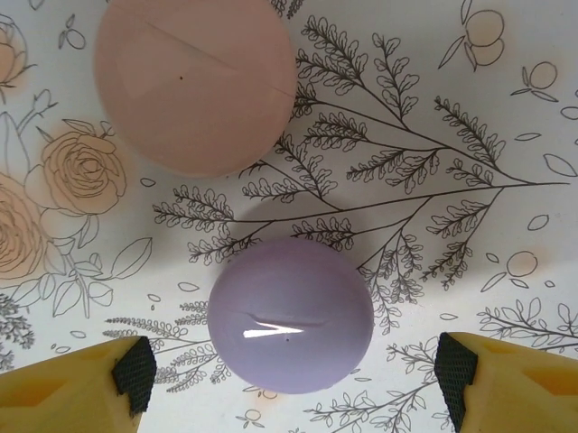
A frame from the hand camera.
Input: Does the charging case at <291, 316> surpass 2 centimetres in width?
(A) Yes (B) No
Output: A
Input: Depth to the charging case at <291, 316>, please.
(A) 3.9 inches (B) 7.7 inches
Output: A
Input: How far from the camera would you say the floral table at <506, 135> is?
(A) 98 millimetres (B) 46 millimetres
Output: A
